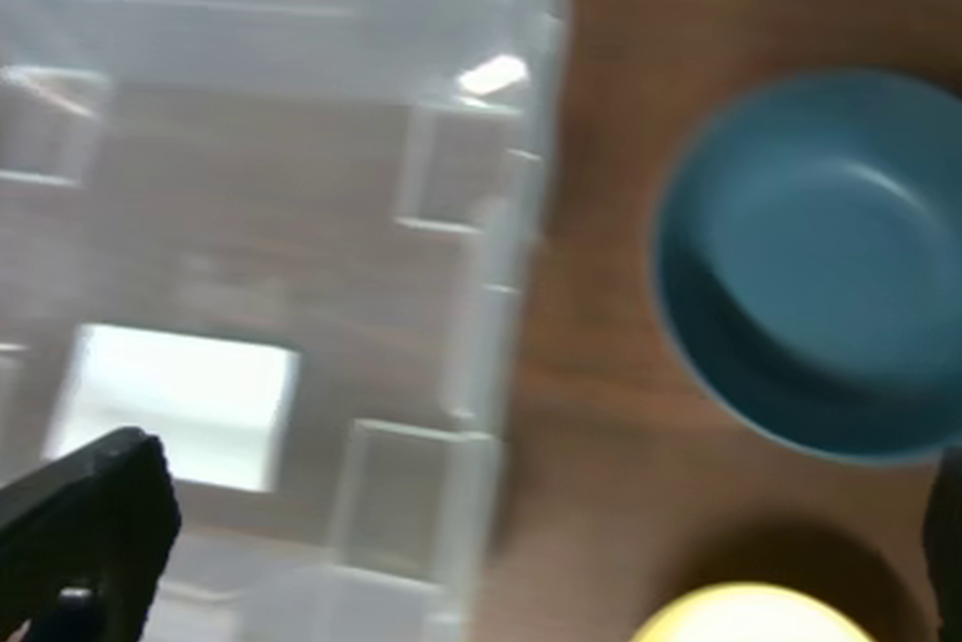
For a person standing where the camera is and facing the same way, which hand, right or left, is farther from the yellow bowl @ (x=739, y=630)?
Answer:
left
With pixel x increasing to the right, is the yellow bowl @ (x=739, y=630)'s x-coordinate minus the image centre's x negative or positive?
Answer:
positive
